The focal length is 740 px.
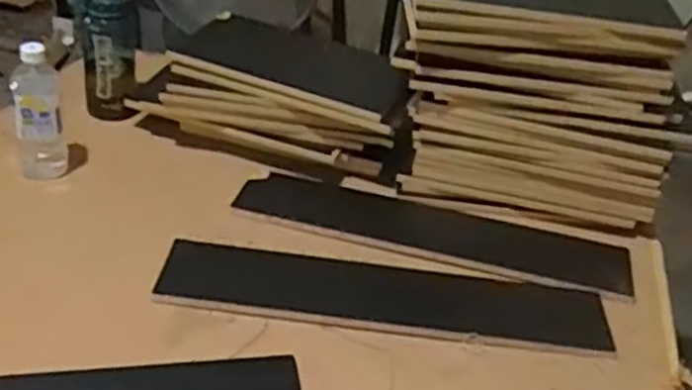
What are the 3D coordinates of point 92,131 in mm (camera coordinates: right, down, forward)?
(-440, -111, 1276)

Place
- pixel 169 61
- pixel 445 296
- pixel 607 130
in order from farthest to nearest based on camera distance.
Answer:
pixel 169 61, pixel 607 130, pixel 445 296

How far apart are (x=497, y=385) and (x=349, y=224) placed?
349 millimetres

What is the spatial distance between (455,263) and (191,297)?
0.361 m

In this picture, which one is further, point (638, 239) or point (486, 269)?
point (638, 239)

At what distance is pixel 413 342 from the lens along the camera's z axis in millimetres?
902

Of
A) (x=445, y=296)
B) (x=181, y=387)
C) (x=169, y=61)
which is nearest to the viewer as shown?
(x=181, y=387)

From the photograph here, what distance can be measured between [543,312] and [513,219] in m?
0.208

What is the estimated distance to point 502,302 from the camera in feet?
3.159

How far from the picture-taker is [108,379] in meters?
0.782

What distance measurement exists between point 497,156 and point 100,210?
61.3cm

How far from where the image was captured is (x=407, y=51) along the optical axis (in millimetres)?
1063

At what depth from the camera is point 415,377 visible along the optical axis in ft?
2.832

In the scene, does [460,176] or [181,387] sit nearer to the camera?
[181,387]

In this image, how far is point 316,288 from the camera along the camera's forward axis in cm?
95.4

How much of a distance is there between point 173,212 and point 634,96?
0.715 meters

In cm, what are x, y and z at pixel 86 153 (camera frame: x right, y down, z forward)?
(-41.4, -6.6, 117.4)

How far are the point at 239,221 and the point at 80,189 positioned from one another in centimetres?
26.1

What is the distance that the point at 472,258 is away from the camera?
1.038m

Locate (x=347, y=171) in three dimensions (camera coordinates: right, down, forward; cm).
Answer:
(0.2, -3.7, 116.2)

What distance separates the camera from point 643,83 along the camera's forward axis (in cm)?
105.0

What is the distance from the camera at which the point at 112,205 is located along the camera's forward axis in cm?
113.7

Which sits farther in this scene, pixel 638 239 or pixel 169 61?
pixel 169 61
